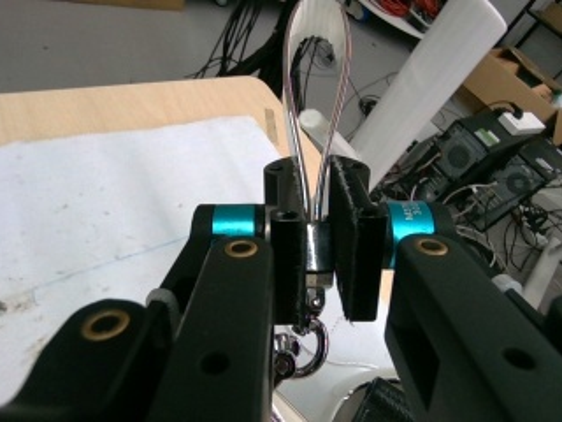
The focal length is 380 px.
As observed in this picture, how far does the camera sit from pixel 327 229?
10.8cm

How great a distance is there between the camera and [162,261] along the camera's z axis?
0.307m

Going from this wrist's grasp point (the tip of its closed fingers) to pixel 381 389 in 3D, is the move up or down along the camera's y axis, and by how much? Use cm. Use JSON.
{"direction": "down", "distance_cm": 7.2}

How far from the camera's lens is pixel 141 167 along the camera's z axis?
1.163ft

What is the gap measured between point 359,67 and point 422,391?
88.15 inches

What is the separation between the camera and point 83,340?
0.054 metres

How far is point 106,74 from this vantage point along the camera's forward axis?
1331mm

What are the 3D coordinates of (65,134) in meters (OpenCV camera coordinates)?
(-0.210, -0.075, 0.371)

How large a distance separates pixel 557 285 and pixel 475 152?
0.692 meters

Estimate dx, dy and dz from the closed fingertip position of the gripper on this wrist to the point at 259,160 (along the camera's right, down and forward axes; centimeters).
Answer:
(-3.3, -6.1, 30.1)

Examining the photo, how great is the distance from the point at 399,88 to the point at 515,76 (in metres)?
2.320

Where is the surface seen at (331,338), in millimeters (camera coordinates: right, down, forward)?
(40, 103, 308)

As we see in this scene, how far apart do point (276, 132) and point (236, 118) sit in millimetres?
54

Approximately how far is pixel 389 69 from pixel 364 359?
2.221 meters

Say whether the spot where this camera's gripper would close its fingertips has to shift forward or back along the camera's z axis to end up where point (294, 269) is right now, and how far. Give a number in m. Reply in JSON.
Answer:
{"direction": "back", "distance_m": 0.021}

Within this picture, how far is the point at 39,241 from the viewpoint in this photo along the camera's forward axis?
28.2 centimetres

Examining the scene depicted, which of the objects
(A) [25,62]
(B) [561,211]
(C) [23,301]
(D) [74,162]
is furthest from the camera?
(B) [561,211]

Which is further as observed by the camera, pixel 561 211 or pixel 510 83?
pixel 510 83

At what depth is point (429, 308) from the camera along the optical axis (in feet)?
0.203

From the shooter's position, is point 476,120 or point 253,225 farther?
point 476,120

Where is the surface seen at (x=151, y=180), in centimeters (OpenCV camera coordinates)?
(-11.8, -2.8, 35.0)

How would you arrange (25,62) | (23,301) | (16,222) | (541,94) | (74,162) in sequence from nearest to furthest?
(23,301) < (16,222) < (74,162) < (25,62) < (541,94)

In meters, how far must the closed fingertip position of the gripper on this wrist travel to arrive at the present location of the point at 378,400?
0.099

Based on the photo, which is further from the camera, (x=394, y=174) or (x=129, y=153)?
(x=394, y=174)

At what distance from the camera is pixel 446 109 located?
215.8 centimetres

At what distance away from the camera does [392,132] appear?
14.3 centimetres

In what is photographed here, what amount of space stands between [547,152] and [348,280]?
5.525ft
